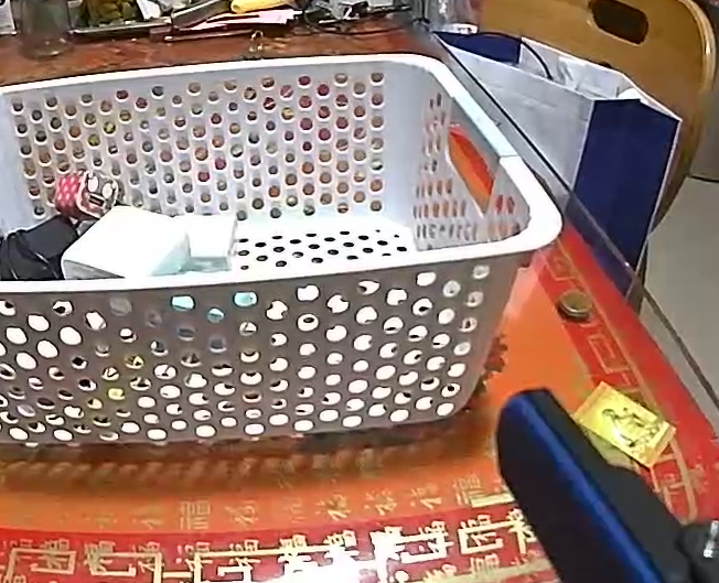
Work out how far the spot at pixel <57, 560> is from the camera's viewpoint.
The distance between the camera and the spot at pixel <57, 560> comes out to 27 centimeters.

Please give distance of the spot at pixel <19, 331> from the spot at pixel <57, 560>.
Going straight from the spot at pixel <19, 331> to the spot at pixel <57, 560> covers 11 centimeters.

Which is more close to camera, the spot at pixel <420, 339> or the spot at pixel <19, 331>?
In the comparison between the spot at pixel <420, 339> and the spot at pixel <19, 331>, the closer to the camera is the spot at pixel <19, 331>.

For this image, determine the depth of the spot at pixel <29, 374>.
The distance between the lens and the spot at pixel <29, 374> is 26 centimeters.

